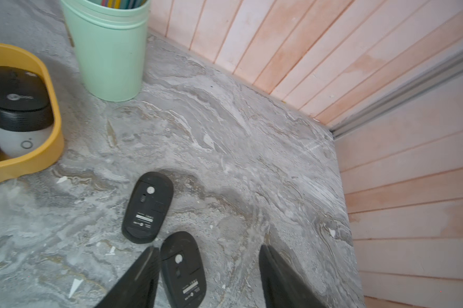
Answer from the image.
To be aimed dead at the green pencil cup at <108, 32>, I should move in my camera view up.
The remaining forward travel before the fingers are even with the green pencil cup at <108, 32> is 21 centimetres.
In this image, the green pencil cup at <108, 32> sits on the gripper's left.
